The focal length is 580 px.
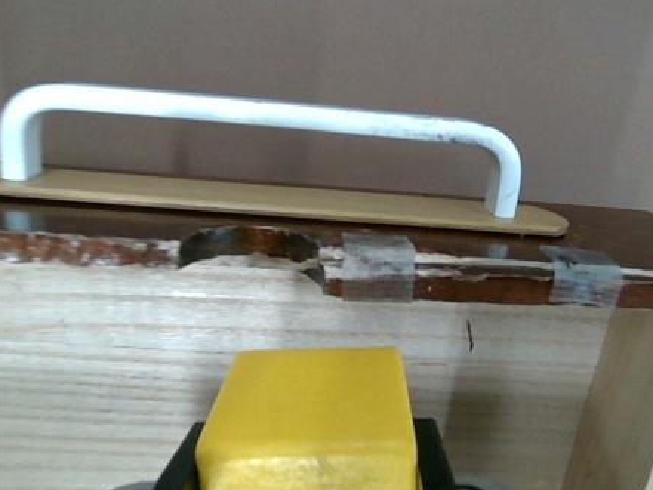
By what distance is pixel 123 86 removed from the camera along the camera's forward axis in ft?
1.02

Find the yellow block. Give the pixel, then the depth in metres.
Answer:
[308, 468], 0.124 metres

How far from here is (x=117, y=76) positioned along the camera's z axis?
12.21 inches

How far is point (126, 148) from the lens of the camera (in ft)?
1.07

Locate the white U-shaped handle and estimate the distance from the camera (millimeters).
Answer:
(264, 119), 176 millimeters

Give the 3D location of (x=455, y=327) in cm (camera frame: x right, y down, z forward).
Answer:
(5.3, 3.4, 23.5)

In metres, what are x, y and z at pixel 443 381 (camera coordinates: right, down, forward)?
(0.050, 0.058, 0.244)

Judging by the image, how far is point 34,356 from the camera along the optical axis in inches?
9.25

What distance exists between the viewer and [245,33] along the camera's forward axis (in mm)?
304

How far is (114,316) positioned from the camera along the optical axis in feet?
0.75

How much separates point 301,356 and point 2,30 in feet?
0.83

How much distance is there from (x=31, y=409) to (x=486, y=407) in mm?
194

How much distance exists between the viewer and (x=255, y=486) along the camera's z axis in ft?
0.41

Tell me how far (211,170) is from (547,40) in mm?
203

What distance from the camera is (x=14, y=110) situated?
17.3cm

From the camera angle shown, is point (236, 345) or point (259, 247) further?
point (236, 345)

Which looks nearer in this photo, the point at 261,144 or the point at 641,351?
the point at 641,351

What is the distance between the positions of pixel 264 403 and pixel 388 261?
0.163ft

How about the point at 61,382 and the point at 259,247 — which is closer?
the point at 259,247
